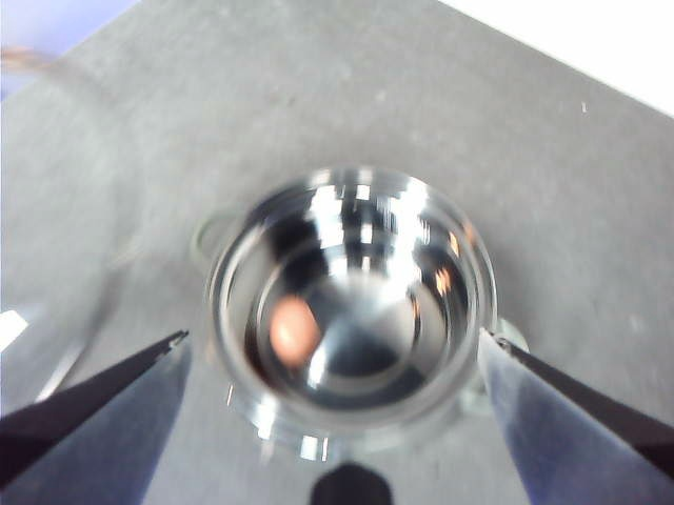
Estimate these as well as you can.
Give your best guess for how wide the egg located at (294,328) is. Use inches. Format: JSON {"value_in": 2}
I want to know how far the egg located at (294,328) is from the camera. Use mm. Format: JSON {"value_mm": 440}
